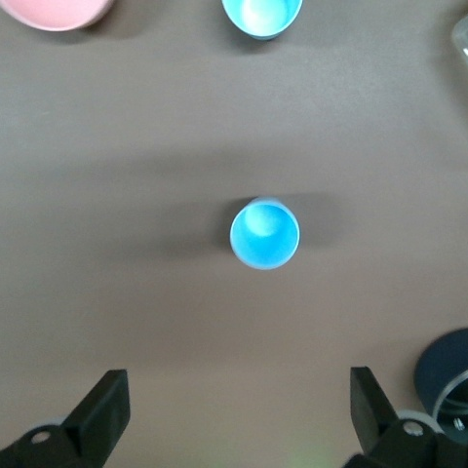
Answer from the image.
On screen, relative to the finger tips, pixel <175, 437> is lower.
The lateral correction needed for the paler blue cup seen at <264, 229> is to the right.
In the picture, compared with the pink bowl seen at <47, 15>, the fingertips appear lower.
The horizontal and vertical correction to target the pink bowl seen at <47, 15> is 22 centimetres left and 27 centimetres up.
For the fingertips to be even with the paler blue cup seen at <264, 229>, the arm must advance 33 centimetres.
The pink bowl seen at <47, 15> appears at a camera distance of 40 centimetres.
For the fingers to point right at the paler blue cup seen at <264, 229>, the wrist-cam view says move up.
